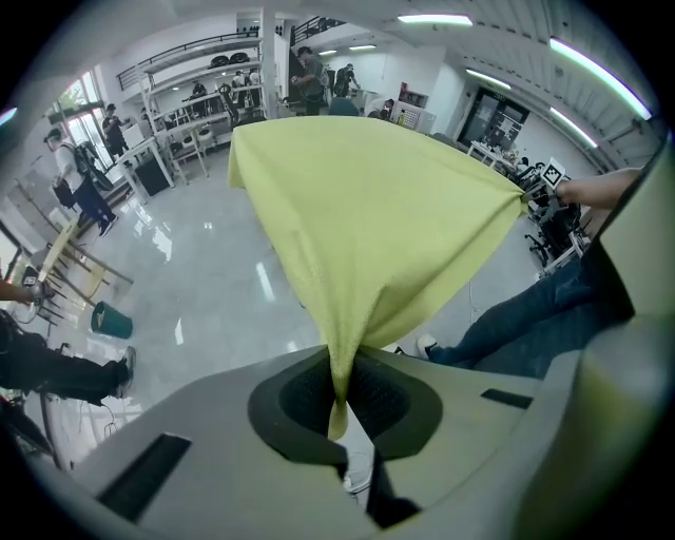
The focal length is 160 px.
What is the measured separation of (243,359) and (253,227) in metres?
1.421

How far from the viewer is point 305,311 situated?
1349 millimetres

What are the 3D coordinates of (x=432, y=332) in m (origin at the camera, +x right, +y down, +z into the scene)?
(0.904, 0.655, 1.420)

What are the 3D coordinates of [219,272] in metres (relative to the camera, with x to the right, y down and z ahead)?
(-1.245, 0.057, 1.421)

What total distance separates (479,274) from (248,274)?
288.6 centimetres

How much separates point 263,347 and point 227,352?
0.324m

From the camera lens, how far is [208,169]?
94.50 inches

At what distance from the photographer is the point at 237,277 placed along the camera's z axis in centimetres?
142.3

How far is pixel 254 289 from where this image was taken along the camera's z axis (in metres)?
1.390

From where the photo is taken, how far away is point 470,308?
1.592m

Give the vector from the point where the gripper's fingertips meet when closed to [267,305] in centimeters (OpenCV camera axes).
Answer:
(-66.7, 28.6, 122.5)

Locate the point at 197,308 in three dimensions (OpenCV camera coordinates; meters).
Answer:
(-1.366, 0.394, 1.206)

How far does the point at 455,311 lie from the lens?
1.551 metres

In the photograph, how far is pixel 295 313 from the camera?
1.330 metres

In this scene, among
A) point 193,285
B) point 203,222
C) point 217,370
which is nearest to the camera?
point 217,370

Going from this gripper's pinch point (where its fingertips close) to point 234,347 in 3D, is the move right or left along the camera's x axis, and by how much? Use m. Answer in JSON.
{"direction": "left", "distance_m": 0.893}

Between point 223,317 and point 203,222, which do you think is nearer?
point 223,317

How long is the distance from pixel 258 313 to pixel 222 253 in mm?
846

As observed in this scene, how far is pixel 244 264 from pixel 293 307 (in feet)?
2.326

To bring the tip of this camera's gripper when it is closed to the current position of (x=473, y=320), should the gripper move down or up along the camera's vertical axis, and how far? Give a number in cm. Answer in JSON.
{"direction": "down", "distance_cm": 55.9}

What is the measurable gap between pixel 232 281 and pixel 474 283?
283.8 centimetres

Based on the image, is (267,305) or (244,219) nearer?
(267,305)

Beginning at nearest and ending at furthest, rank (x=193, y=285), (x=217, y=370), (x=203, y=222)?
(x=217, y=370), (x=193, y=285), (x=203, y=222)

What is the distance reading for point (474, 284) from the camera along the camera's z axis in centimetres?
177.4

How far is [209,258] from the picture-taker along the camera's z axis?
147.9cm

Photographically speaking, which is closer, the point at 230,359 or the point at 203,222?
the point at 230,359

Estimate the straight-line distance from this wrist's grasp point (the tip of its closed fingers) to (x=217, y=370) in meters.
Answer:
1.556
